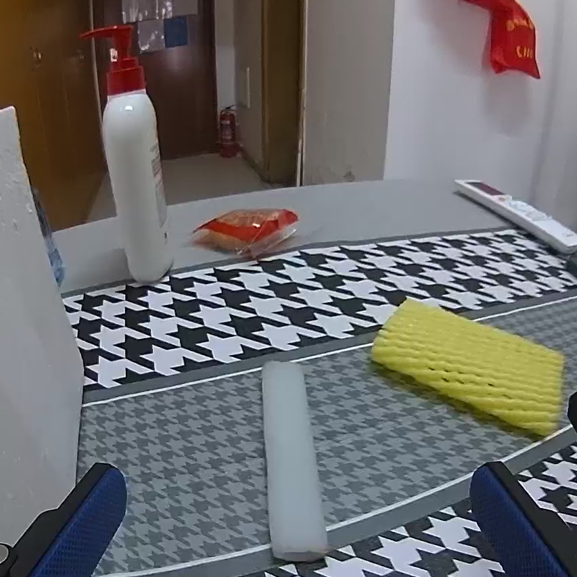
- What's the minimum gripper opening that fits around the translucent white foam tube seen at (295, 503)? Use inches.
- 0.8in.
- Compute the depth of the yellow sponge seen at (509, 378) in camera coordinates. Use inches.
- 8.1in.
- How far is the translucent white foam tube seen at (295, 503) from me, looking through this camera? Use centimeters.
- 16.0cm.
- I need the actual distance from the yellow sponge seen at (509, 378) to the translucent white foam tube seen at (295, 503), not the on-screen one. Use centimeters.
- 13.4cm.
